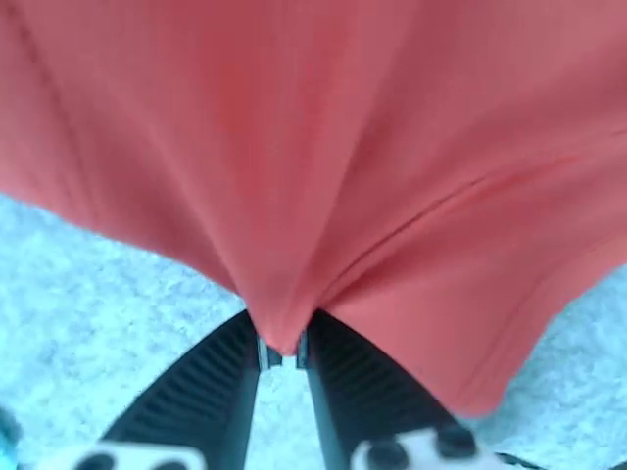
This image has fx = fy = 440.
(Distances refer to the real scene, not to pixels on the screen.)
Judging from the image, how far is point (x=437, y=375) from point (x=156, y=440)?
Approximately 10 cm.
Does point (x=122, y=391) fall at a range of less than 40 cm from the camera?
Yes.
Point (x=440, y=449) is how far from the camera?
Approximately 7 cm.
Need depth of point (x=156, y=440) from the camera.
Approximately 8 cm.
